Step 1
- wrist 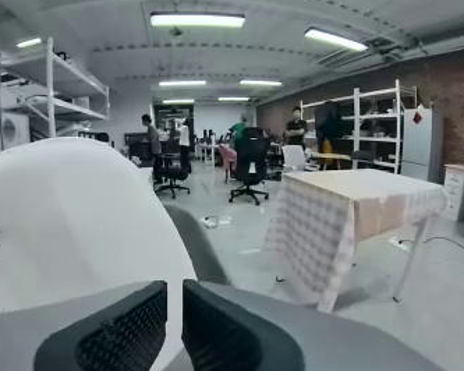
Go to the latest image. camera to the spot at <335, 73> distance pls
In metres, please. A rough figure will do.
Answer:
5.0
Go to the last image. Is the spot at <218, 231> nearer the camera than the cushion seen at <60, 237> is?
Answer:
No
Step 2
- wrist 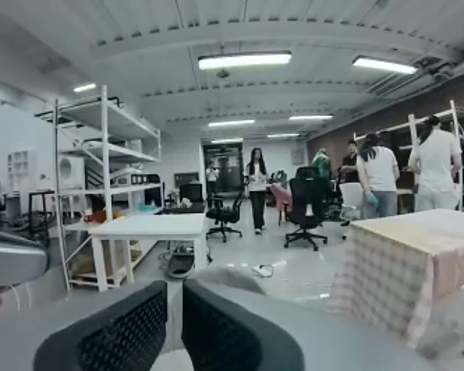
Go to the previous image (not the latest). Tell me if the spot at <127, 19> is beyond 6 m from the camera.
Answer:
No
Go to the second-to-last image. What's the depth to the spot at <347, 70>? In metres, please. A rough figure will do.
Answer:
4.6
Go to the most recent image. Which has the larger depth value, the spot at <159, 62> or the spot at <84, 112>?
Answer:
spot at <159, 62>
